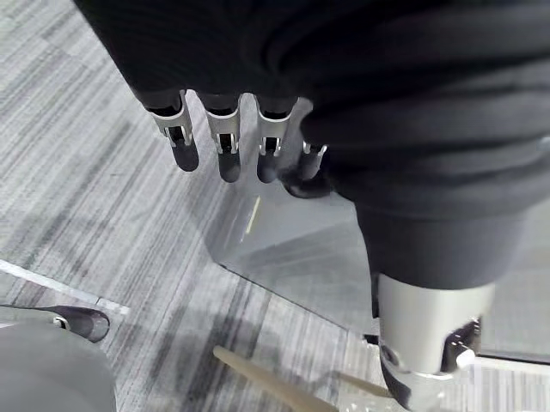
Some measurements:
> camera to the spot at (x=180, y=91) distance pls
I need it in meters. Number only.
0.094
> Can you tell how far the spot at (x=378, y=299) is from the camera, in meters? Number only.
0.119
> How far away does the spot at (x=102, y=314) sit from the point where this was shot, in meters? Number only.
0.506
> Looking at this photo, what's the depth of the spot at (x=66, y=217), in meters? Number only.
0.520
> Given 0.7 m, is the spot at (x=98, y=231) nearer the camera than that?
Yes
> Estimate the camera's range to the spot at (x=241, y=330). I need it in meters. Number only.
0.648
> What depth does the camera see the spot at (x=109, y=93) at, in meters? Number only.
0.615
